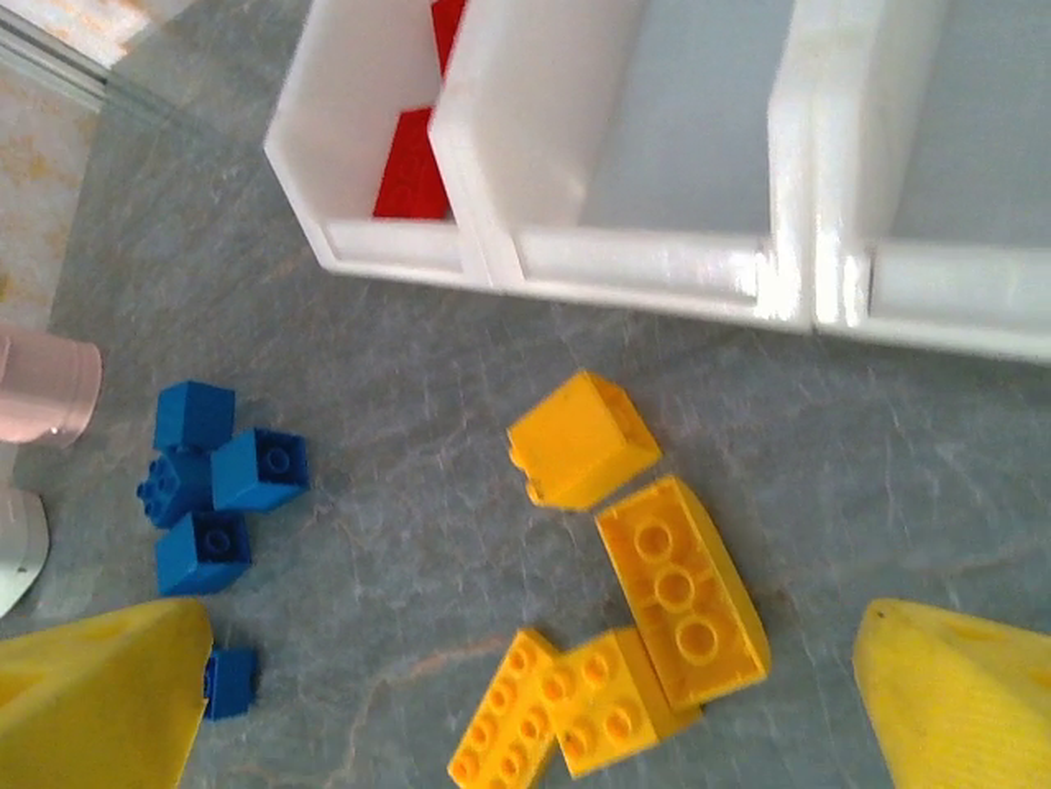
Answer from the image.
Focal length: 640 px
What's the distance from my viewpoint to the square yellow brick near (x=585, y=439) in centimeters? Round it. 22 cm
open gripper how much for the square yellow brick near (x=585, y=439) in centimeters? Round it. 5 cm
